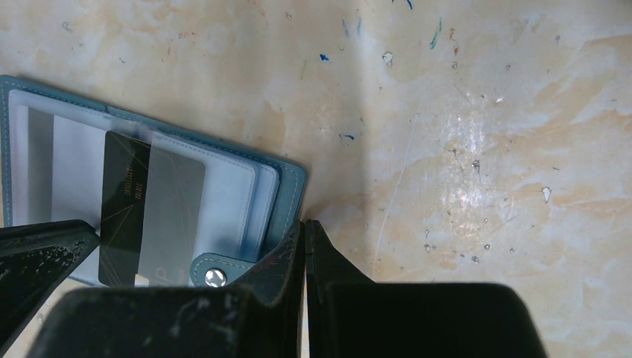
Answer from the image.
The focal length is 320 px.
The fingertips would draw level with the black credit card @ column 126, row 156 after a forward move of 2.6 centimeters.
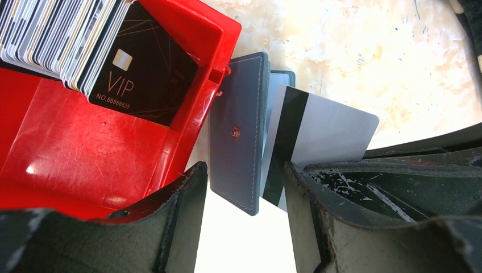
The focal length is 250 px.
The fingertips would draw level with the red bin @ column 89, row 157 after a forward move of 2.9 centimeters.
